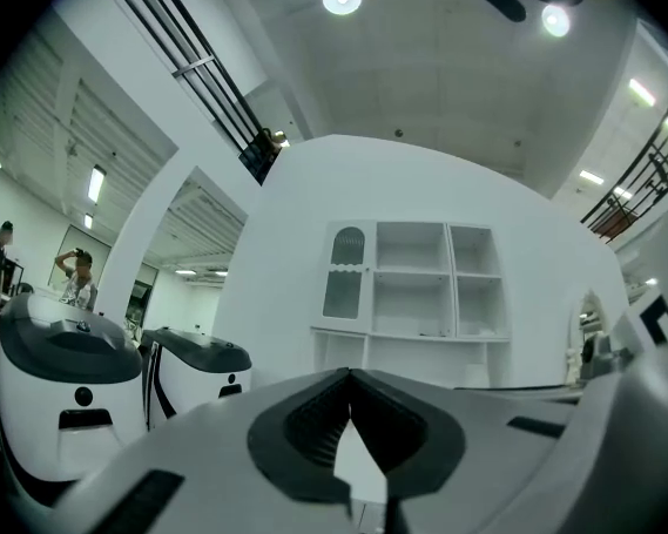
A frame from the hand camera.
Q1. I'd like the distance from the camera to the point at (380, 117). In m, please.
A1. 3.463

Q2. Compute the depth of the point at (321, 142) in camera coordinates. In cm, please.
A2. 215.0

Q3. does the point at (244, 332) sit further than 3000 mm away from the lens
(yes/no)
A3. No.

